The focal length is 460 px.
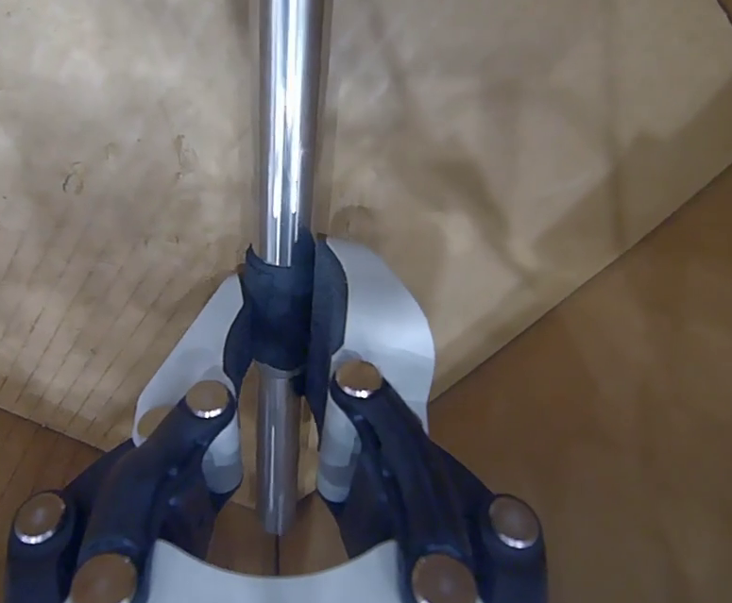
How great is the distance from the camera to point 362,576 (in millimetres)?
65

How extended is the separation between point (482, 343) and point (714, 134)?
0.092 m

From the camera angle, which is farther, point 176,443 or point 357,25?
point 357,25

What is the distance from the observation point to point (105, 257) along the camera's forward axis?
12.3 cm

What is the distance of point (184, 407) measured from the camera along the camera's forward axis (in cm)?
8.3

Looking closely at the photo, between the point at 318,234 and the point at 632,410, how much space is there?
99 millimetres

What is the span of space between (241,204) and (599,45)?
3.88 inches

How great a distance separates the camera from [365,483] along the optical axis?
8.3cm

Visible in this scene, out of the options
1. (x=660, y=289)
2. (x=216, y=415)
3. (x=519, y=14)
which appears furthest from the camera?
(x=660, y=289)

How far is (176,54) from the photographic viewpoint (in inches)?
3.75

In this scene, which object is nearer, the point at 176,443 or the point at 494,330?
the point at 176,443

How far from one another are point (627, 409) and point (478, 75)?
100 millimetres

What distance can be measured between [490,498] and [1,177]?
133 mm

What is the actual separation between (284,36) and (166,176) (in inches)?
1.93

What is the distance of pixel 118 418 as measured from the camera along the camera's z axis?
0.533 feet

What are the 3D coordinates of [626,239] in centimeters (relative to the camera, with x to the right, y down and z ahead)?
(8.0, -1.9, 15.1)

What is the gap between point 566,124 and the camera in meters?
0.122

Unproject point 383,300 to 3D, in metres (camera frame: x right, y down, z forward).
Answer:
(0.003, 0.001, 0.102)

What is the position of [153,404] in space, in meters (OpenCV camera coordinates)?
(-0.041, 0.021, 0.085)

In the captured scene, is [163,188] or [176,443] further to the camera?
[163,188]

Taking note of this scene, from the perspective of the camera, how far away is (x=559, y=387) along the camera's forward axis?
0.515 ft

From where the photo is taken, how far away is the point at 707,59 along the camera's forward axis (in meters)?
0.117

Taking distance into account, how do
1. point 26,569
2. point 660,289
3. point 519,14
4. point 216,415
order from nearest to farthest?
point 26,569, point 216,415, point 519,14, point 660,289
